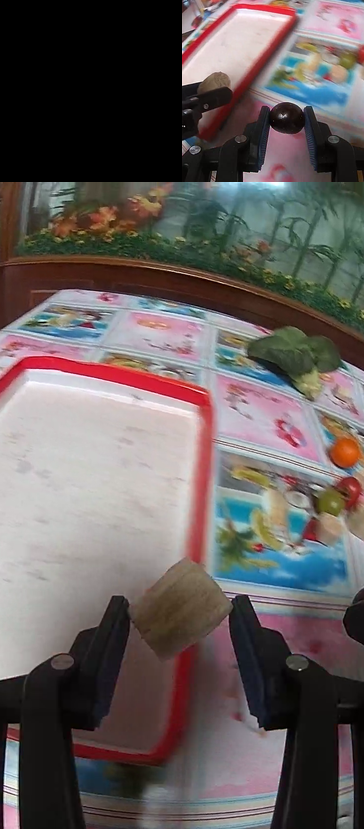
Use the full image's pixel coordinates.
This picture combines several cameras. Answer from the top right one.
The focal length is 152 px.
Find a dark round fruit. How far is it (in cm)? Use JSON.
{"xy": [286, 120], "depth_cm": 10.6}
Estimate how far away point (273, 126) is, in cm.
11.1
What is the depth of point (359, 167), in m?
0.06
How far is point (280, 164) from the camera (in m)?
0.16
